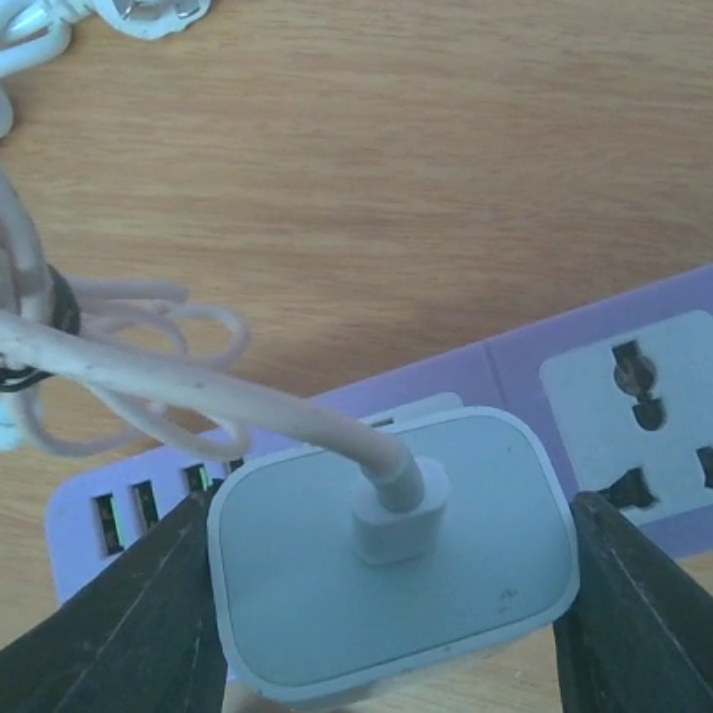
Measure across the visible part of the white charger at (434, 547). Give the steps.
Actual span ≈ 4.4 cm
Edges: (217, 602), (570, 513)
Span in pixels = √((570 - 217)² + (602 - 513)²) = 364 px
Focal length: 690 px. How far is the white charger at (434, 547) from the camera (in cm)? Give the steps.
Distance = focal length · actual span / span in pixels = 690 · 4.4 / 364 = 8.3 cm
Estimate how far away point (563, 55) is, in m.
0.173
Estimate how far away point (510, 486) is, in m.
0.088
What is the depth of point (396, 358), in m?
0.168
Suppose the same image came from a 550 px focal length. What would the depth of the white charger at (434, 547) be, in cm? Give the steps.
Distance = focal length · actual span / span in pixels = 550 · 4.4 / 364 = 6.6 cm
